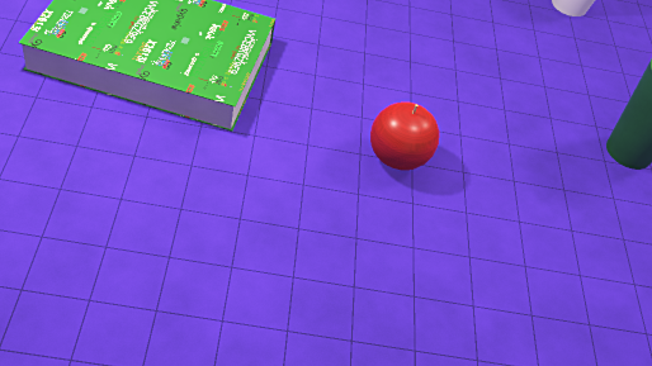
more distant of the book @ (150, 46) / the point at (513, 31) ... the point at (513, 31)
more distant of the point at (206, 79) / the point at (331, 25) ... the point at (331, 25)
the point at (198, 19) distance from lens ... 76.2 centimeters
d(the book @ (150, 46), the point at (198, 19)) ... 6.8 centimeters
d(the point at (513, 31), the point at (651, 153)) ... 24.1 centimeters
